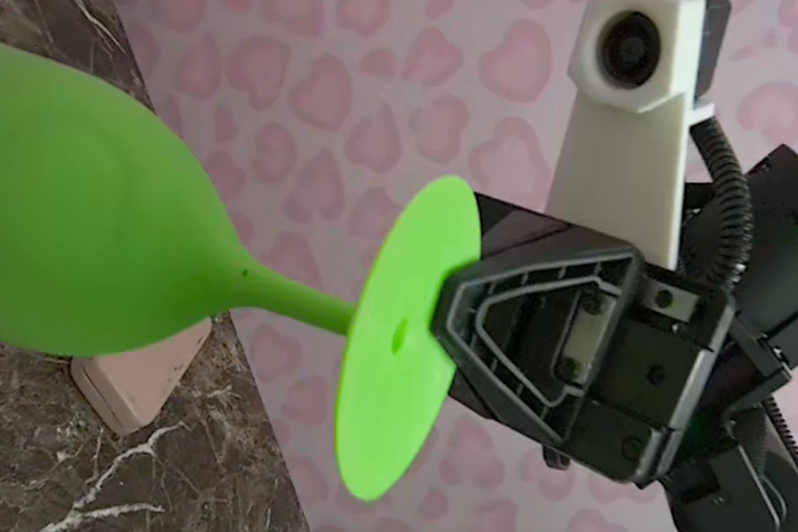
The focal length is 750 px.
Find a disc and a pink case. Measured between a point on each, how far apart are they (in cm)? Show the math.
Disc: pixel (392, 381), depth ≈ 17.8 cm
Pink case: pixel (132, 381), depth ≈ 55.1 cm
Offset in the image plane ≈ 18.8 cm
Depth offset = 55.1 - 17.8 = 37.3 cm
Total distance = √(offset in the image plane² + depth offset²) = √(18.8² + 37.3²) = 41.8 cm
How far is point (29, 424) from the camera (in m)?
0.490
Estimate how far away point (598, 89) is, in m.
0.246
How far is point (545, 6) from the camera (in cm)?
72.0
